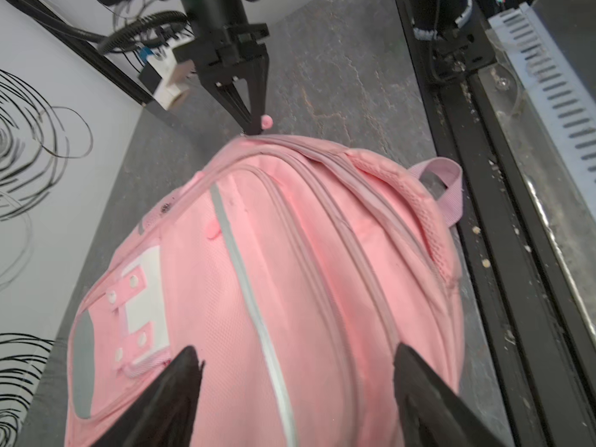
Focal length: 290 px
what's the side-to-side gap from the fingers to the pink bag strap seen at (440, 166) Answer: 14.4 centimetres right.
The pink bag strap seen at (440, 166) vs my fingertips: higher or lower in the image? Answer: Higher.
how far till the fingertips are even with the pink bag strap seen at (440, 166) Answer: 20.5 centimetres.
